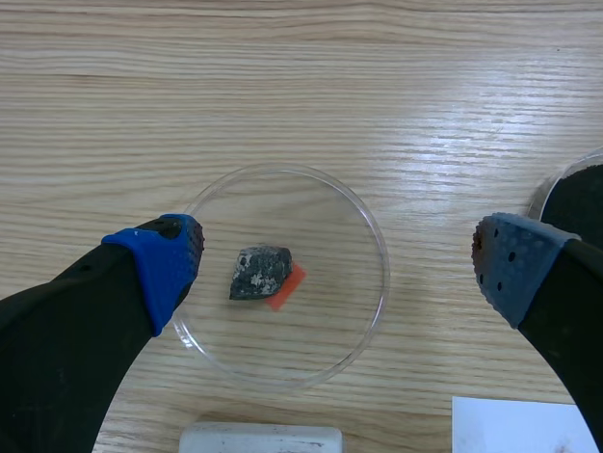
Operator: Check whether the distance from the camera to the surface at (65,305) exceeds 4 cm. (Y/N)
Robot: Y.
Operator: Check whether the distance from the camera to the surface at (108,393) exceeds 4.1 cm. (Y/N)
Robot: Y.
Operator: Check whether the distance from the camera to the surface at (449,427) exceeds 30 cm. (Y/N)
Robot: N.
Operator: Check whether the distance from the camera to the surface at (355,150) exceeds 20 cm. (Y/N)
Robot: N.
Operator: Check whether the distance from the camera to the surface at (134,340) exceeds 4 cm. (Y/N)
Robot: Y.
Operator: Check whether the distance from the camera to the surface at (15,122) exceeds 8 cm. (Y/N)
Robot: Y.
